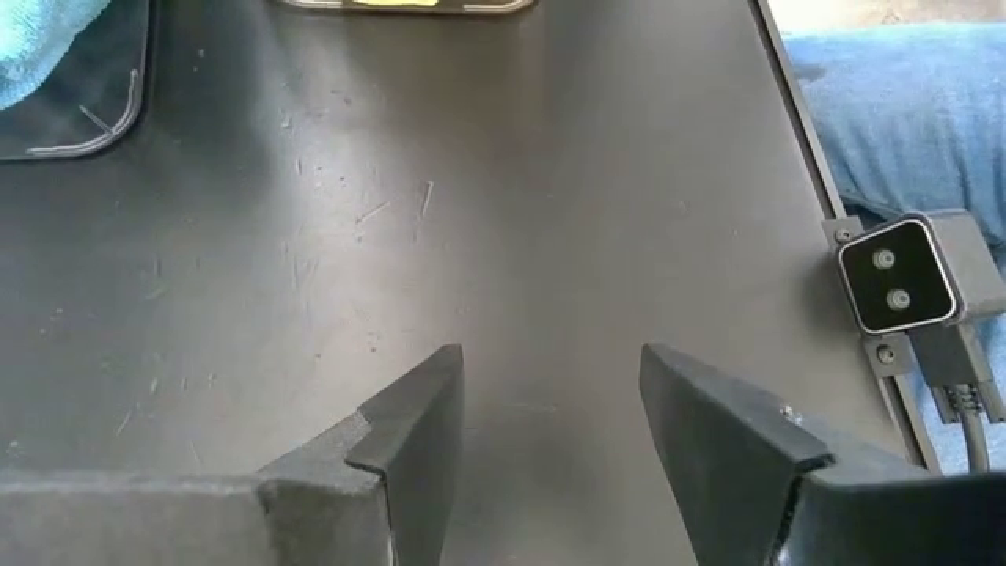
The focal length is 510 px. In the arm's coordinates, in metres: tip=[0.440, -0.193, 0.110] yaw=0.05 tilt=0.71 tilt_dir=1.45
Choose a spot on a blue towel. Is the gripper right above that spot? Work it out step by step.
Blue towel: at (36, 47)
Where the gripper would land: (497, 423)
Error right in the image ≈ -0.180 m
Error up in the image ≈ 0.132 m
Image right, in the arm's axes = (cos(yaw), sin(yaw)) = (cos(0.05), sin(0.05)) = (0.999, 0.050)
Image up, in the arm's axes = (-sin(yaw), cos(yaw)) = (-0.050, 0.999)
Move = error right × image right + error up × image up = -0.180 × (0.999, 0.050) + 0.132 × (-0.050, 0.999) = (-0.186, 0.123) m
Target = tip + move = (0.440, -0.193) + (-0.186, 0.123) = (0.254, -0.070) m
Length of the move = √((-0.186)² + 0.123²) = 0.223 m
Lined up (within 0.02 m)? 0.223 ≥ 0.02, so no
